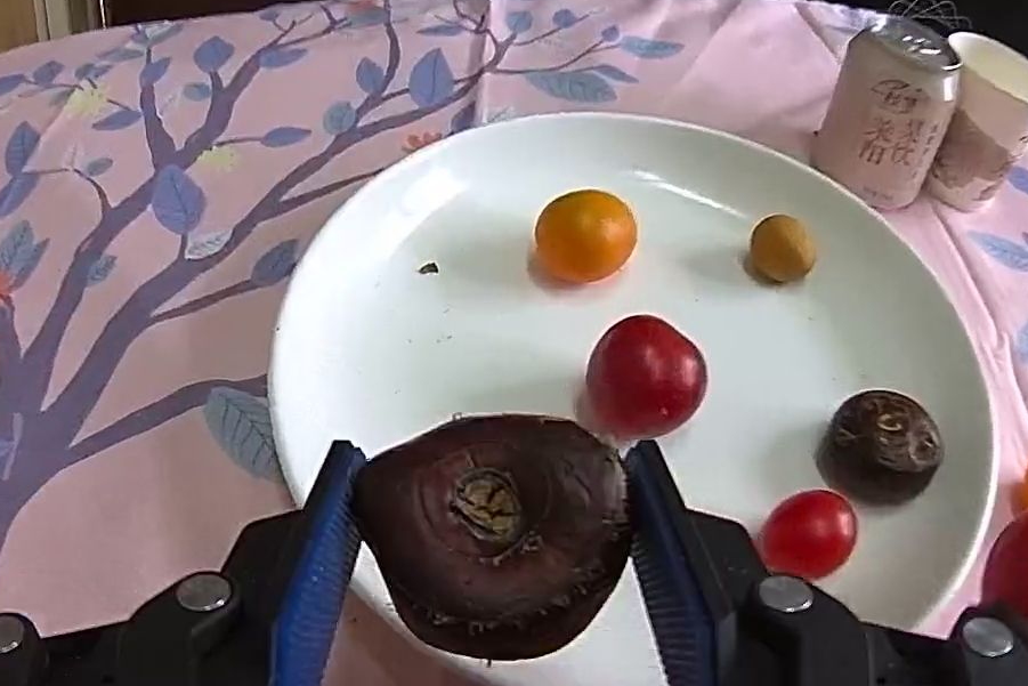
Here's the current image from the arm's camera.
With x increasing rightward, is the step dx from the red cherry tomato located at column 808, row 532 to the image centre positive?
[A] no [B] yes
[A]
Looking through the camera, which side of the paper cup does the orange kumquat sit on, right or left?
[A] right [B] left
[B]
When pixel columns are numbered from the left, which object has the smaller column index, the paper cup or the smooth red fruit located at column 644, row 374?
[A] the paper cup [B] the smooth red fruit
[B]
